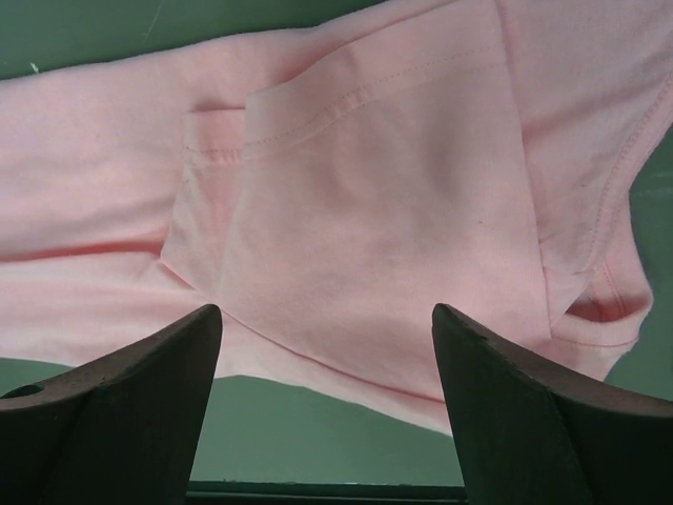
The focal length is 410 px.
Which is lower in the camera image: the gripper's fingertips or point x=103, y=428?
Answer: point x=103, y=428
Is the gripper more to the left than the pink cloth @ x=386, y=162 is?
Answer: yes
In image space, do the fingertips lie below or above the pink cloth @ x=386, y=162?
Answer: below
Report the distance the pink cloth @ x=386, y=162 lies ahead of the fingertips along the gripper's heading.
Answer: approximately 2.8 in
